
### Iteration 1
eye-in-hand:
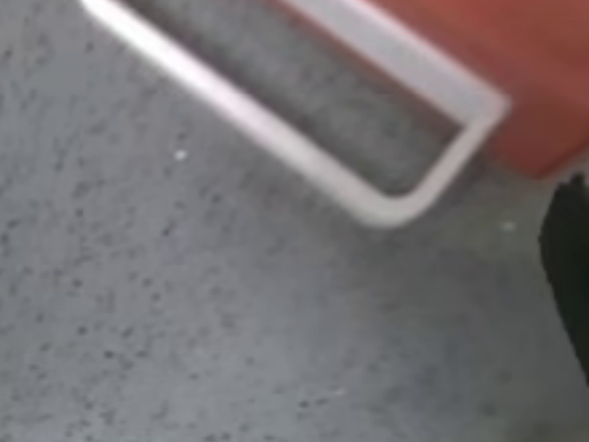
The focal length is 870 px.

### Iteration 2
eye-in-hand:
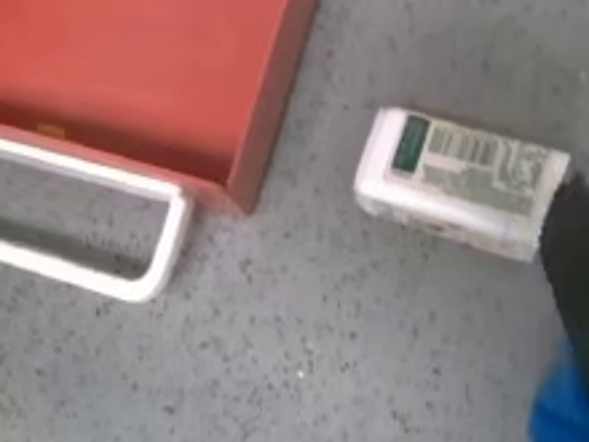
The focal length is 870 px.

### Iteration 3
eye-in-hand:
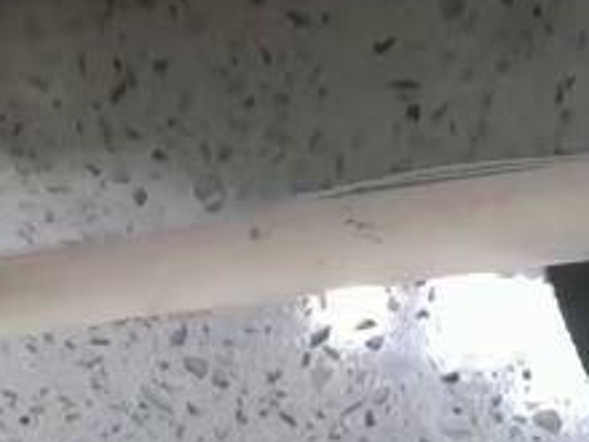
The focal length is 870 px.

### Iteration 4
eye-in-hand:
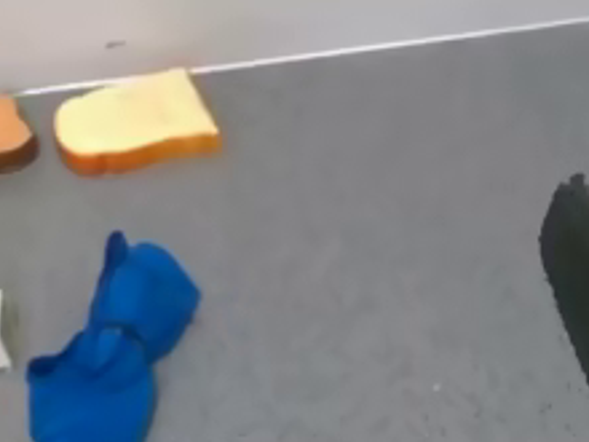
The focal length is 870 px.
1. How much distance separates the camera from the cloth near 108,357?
20.2 inches
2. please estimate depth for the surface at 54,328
23.6 inches
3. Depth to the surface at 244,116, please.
30.6 inches
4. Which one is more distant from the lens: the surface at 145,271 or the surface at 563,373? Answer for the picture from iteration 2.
the surface at 145,271
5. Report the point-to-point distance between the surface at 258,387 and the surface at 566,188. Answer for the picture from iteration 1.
8.5 inches
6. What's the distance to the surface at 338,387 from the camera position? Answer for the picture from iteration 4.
22.3 inches
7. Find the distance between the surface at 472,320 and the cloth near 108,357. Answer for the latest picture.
9.8 inches
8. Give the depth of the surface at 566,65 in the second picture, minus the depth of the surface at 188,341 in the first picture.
3.9 inches
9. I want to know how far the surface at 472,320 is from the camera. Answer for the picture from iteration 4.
24.0 inches
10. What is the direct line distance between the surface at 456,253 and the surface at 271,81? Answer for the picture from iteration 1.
3.8 inches
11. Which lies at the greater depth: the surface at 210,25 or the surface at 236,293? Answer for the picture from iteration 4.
the surface at 210,25
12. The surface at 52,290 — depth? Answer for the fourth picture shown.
24.6 inches
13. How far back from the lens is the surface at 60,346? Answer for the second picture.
16.5 inches
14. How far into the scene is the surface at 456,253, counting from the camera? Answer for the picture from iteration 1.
13.2 inches
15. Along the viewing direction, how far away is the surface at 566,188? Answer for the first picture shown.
4.8 inches
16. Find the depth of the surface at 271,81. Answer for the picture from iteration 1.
13.6 inches
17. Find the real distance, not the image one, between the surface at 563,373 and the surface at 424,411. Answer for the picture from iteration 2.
2.6 inches
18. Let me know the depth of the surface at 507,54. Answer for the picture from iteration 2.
16.8 inches
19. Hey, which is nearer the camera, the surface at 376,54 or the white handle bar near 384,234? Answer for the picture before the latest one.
the white handle bar near 384,234
